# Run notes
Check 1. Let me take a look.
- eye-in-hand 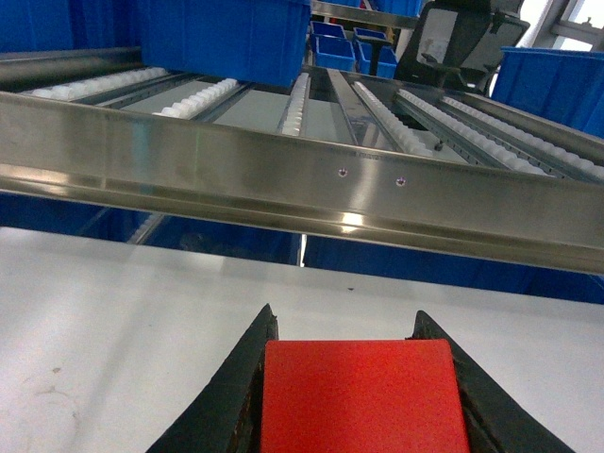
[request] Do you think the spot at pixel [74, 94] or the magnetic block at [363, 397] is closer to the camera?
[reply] The magnetic block at [363, 397]
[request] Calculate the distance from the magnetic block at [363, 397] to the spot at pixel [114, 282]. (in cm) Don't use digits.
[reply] Forty-two centimetres
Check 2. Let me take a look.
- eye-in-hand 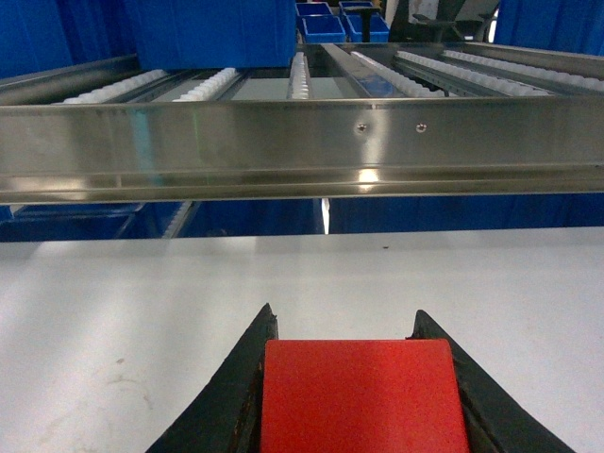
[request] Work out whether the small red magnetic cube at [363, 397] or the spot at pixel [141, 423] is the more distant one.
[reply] The spot at pixel [141, 423]
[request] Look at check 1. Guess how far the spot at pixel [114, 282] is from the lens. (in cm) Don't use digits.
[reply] Forty-one centimetres
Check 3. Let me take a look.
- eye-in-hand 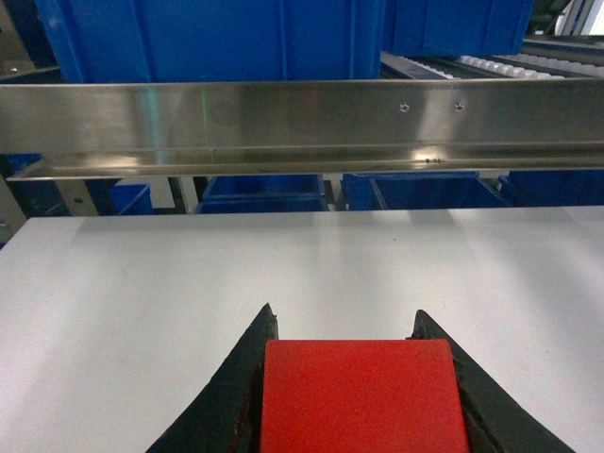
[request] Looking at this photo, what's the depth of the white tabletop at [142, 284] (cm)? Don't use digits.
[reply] Forty-two centimetres
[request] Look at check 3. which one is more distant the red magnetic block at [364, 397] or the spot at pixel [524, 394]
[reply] The spot at pixel [524, 394]
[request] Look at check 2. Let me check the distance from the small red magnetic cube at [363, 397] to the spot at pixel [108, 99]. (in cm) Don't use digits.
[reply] Sixty centimetres
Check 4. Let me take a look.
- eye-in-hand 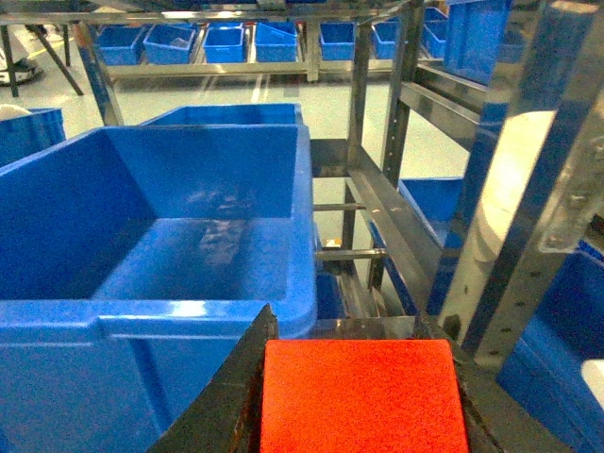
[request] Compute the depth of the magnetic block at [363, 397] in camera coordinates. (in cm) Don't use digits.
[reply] Six centimetres
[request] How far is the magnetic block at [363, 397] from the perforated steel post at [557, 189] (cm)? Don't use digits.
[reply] Thirty-eight centimetres
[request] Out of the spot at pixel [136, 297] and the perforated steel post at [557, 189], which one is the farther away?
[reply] The spot at pixel [136, 297]
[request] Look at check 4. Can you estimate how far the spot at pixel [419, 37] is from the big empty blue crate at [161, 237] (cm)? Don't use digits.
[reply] Seventy-two centimetres
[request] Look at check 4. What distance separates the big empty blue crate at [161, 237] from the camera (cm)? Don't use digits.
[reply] Sixty-four centimetres
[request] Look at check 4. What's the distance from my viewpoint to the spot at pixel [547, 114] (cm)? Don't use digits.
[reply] Twenty-eight centimetres
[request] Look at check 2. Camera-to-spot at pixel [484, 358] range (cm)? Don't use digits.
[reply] Thirty-four centimetres
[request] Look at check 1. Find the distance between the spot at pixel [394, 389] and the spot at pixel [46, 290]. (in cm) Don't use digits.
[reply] Forty-four centimetres
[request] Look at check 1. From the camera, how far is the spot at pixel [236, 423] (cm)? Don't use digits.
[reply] Six centimetres
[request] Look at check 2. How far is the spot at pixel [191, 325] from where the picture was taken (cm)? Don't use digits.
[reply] Thirty-seven centimetres
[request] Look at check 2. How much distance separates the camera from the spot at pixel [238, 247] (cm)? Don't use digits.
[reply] Forty-six centimetres
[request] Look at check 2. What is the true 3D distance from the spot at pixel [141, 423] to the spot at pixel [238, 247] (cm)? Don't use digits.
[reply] Twenty-two centimetres
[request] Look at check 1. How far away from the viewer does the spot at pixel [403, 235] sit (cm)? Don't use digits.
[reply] Forty centimetres
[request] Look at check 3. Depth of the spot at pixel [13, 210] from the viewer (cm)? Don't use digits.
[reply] Fifty-eight centimetres
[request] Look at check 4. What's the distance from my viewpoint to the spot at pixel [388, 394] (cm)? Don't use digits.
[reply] Six centimetres
